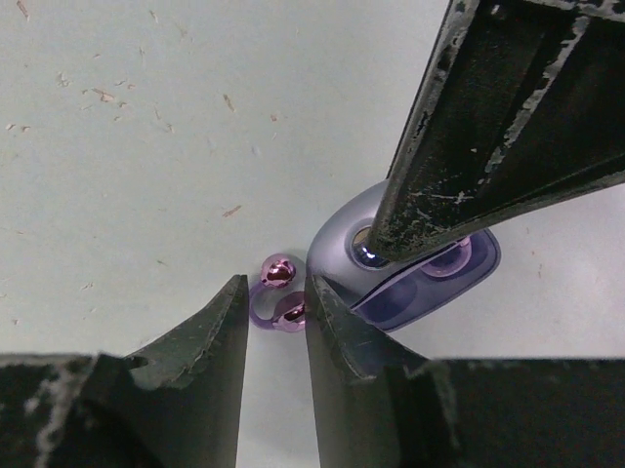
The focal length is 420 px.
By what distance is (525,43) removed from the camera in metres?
0.098

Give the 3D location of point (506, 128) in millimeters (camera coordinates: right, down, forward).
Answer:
(48, -26, 108)

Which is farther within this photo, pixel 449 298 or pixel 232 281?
pixel 449 298

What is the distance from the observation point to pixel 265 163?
15.1 cm

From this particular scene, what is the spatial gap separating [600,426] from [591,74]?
0.092 meters

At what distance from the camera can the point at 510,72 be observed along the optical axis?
101 millimetres

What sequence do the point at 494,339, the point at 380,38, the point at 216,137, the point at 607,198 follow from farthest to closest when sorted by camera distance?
the point at 607,198 → the point at 494,339 → the point at 380,38 → the point at 216,137

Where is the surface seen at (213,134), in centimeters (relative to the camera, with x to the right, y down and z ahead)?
(-3.4, -3.4, 13.9)

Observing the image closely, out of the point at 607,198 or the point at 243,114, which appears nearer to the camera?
the point at 243,114

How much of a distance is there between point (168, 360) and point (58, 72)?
93 millimetres

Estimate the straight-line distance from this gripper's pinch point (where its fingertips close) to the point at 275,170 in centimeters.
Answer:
4.2

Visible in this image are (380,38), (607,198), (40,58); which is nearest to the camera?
(40,58)

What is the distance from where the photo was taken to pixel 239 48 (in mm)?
138

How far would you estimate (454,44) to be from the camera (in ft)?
0.312

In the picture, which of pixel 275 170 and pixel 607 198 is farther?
pixel 607 198

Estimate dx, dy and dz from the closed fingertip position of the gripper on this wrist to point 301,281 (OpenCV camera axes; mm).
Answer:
(9, 1, 19)

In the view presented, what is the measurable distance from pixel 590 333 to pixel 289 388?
22.4 cm

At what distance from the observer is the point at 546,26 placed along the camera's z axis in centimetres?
9.5

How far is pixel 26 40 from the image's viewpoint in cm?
10.8

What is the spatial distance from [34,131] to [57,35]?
2.8 cm

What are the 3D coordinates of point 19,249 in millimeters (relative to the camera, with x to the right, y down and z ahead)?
(-87, 4, 117)

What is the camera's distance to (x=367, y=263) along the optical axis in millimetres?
145

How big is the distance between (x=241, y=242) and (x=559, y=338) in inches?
8.85

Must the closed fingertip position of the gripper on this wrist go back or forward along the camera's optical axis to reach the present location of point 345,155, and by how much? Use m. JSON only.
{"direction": "forward", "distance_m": 0.018}

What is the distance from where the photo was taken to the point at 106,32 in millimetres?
118

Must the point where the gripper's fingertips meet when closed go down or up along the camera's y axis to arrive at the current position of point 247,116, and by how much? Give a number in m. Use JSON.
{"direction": "up", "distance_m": 0.059}

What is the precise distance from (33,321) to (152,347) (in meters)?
0.068
